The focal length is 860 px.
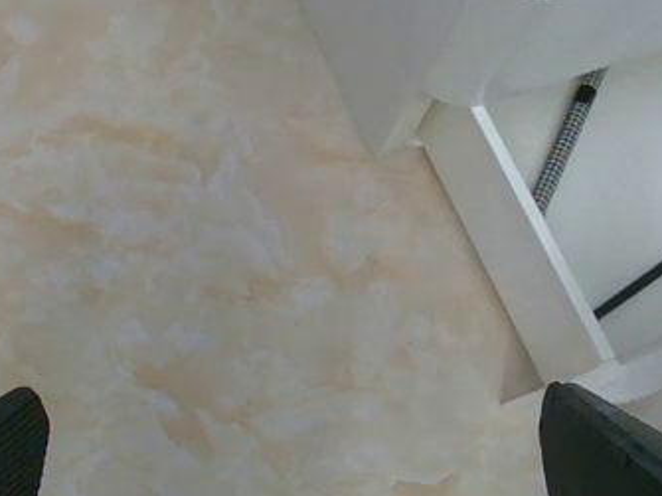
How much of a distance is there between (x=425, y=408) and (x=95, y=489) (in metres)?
0.15

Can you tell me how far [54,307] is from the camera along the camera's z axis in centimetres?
36.9

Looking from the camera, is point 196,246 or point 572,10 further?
point 196,246

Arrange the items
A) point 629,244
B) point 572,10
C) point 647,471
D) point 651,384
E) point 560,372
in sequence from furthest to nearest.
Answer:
point 629,244 → point 560,372 → point 651,384 → point 572,10 → point 647,471

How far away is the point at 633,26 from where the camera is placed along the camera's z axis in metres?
0.33

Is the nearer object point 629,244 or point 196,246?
point 196,246

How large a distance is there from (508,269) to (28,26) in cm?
25.1

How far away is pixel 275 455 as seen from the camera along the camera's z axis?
1.198 ft

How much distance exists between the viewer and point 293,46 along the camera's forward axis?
0.42m

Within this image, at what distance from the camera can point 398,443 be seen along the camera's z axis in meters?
0.38

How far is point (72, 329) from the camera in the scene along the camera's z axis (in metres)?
0.37

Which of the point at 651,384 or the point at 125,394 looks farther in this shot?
the point at 125,394

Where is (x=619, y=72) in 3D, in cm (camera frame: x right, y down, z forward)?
(14.4, -8.8, 43.9)

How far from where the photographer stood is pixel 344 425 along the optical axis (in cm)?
37.4

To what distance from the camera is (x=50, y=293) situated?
0.37 metres

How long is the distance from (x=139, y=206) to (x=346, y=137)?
10.4 centimetres

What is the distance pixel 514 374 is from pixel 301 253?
0.369ft

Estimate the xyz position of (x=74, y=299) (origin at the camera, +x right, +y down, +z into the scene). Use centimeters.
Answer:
(-11.3, 2.3, 37.1)

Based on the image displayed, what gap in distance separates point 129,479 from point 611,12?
0.26 meters

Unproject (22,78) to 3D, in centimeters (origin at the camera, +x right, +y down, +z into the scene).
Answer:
(-14.5, -7.9, 39.8)

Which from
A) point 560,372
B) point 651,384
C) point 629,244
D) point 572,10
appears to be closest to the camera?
point 572,10

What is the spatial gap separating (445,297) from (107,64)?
194mm

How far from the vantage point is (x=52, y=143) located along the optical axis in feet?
1.28
